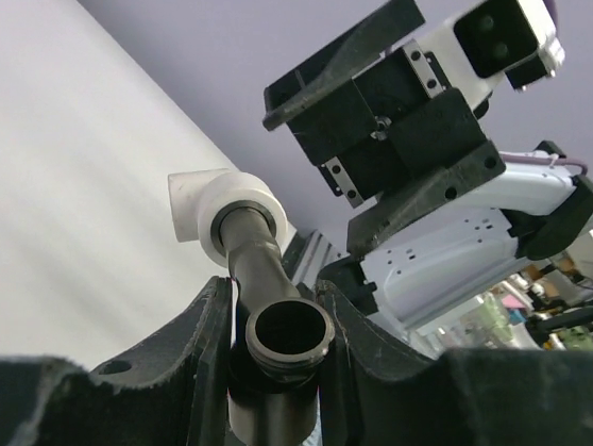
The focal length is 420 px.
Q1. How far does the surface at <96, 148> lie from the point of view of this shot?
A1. Estimated at 22 in.

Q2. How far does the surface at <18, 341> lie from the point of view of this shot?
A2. Estimated at 14 in.

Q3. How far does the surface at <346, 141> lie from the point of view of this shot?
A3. Estimated at 11 in.

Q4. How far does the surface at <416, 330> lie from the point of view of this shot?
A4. Estimated at 37 in.

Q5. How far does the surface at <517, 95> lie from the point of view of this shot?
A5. Estimated at 29 in.

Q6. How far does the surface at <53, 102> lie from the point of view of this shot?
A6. Estimated at 22 in.

